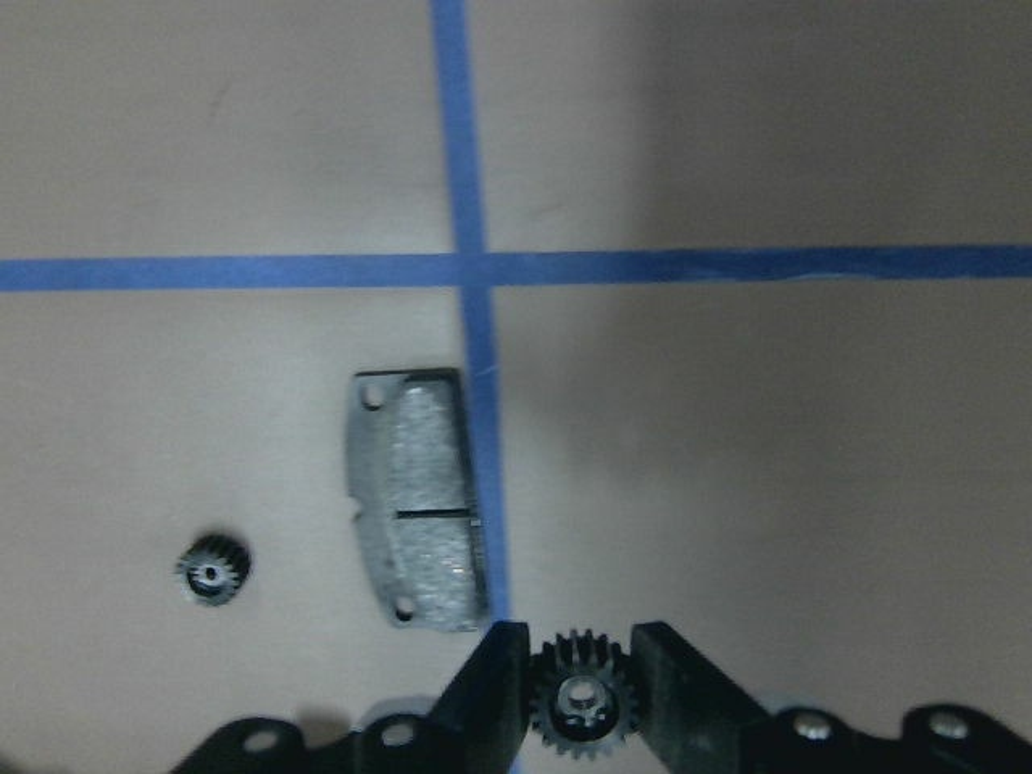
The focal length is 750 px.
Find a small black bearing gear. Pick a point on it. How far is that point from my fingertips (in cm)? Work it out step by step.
Where the fingertips would meet: at (578, 658), depth: about 16.0 cm
Small black bearing gear: at (213, 571), depth: about 24.8 cm
Ahead = object depth - fingertip depth = 24.8 - 16.0 = 8.8 cm
Right of the fingertips: about -11.4 cm
Down from the fingertips: about 0.3 cm
Straight-line distance = sqrt(ahead^2 + right^2 + down^2) = sqrt(8.8^2 + (-11.4)^2 + 0.3^2) = 14.4 cm
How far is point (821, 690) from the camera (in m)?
0.258
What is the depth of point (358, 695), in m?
0.265
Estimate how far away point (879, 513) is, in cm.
24.1
